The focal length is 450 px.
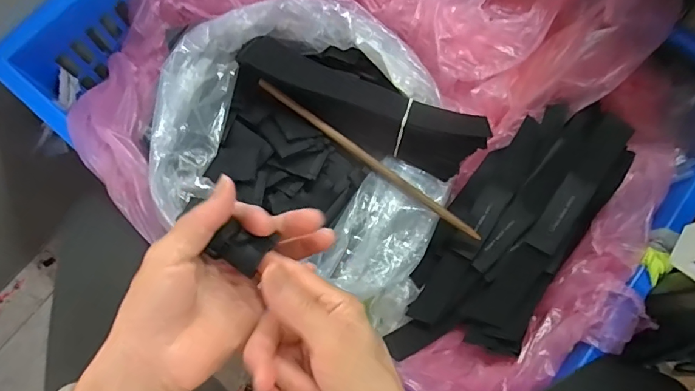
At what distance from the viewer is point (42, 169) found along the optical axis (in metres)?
0.850

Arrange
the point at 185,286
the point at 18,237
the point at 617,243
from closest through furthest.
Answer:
the point at 185,286 → the point at 617,243 → the point at 18,237

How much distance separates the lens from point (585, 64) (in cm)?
58.4

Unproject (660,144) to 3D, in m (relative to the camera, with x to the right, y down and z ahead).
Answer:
(0.419, -0.068, 0.604)

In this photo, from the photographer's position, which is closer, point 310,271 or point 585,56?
point 310,271

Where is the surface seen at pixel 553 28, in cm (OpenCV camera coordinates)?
(27.6, -22.4, 60.5)

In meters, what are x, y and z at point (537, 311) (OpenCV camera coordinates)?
(0.244, 0.149, 0.580)

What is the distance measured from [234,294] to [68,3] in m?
0.542

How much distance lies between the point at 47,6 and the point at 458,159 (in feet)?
1.883

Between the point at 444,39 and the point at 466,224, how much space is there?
0.821ft

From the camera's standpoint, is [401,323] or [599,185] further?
[401,323]

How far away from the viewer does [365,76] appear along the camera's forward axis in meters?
0.614

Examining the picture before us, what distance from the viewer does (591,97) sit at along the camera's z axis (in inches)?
23.25

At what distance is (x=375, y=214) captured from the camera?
57.0 cm

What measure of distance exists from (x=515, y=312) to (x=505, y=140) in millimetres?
231

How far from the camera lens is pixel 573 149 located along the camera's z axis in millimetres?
582

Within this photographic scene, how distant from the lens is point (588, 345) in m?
0.509

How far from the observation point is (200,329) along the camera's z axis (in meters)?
0.266

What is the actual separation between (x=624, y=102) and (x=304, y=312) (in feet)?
1.892

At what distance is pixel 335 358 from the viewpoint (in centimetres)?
25.1

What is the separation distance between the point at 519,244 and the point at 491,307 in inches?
3.44

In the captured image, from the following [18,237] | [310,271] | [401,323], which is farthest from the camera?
[18,237]
